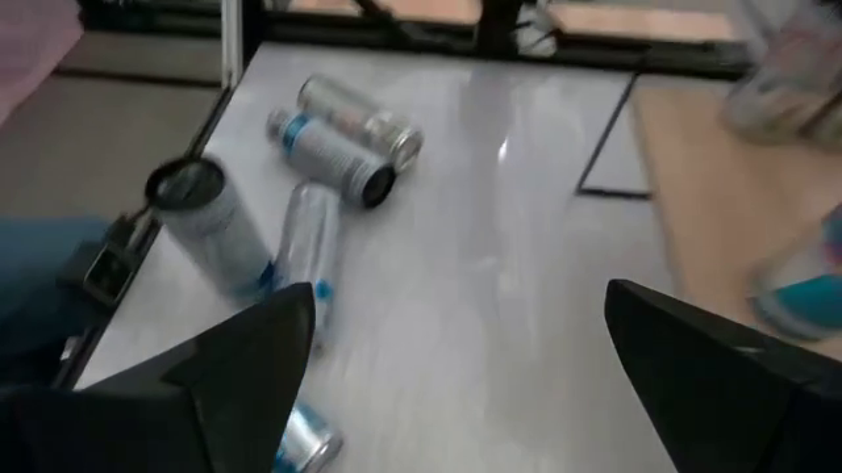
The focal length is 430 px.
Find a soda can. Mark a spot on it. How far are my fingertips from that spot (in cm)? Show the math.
Where the fingertips would meet: at (461, 307), depth: about 10.9 cm
Soda can: at (375, 126), depth: about 47.3 cm
Ahead = object depth - fingertip depth = 47.3 - 10.9 = 36.4 cm
Right of the fingertips: about -6.0 cm
Down from the fingertips: about -13.8 cm
Straight-line distance = sqrt(ahead^2 + right^2 + down^2) = sqrt(36.4^2 + (-6.0)^2 + (-13.8)^2) = 39.4 cm
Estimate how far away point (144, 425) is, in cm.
5.0
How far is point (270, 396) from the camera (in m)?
0.08
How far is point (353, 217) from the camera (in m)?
0.47
